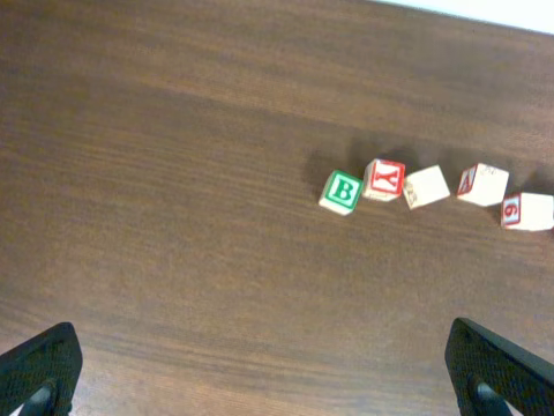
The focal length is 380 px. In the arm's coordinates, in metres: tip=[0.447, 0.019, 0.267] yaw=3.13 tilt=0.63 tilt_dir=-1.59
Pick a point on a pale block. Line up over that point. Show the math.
Pale block: at (425, 186)
Going straight down, the gripper lands at: (263, 293)
Gap right in the picture ~ 0.151 m
Gap up in the picture ~ 0.101 m
Picture right, in the arm's axes = (cos(yaw), sin(yaw)) = (cos(3.13), sin(3.13)) = (-1.000, 0.012)
Picture up, in the arm's axes = (-sin(yaw), cos(yaw)) = (-0.012, -1.000)
Move = gap right * picture right + gap up * picture up = 0.151 * (-1.000, 0.012) + 0.101 * (-0.012, -1.000) = (-0.152, -0.099) m
New position = tip + move = (0.447, 0.019) + (-0.152, -0.099) = (0.295, -0.080) m
Length of the move = sqrt((-0.152)**2 + (-0.099)**2) = 0.181 m
Lined up to begin with (within 0.02 m)? 0.181 >= 0.02, so no
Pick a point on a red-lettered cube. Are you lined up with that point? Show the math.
Red-lettered cube: at (382, 179)
Going straight down, the gripper lands at: (263, 293)
Gap right in the picture ~ 0.111 m
Gap up in the picture ~ 0.106 m
Picture right, in the arm's axes = (cos(yaw), sin(yaw)) = (cos(3.13), sin(3.13)) = (-1.000, 0.012)
Picture up, in the arm's axes = (-sin(yaw), cos(yaw)) = (-0.012, -1.000)
Move = gap right * picture right + gap up * picture up = 0.111 * (-1.000, 0.012) + 0.106 * (-0.012, -1.000) = (-0.112, -0.105) m
New position = tip + move = (0.447, 0.019) + (-0.112, -0.105) = (0.335, -0.086) m
Length of the move = sqrt((-0.112)**2 + (-0.105)**2) = 0.154 m
Lined up (within 0.02 m)? 0.154 >= 0.02, so no
